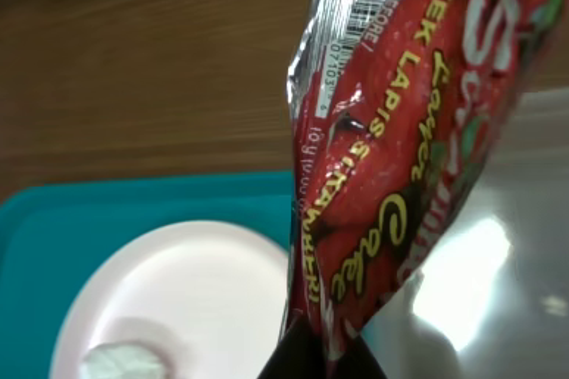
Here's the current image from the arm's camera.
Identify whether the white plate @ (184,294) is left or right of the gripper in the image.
The answer is left.

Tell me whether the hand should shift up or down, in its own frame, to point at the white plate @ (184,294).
It's down.

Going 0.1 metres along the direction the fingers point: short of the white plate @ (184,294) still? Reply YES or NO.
YES

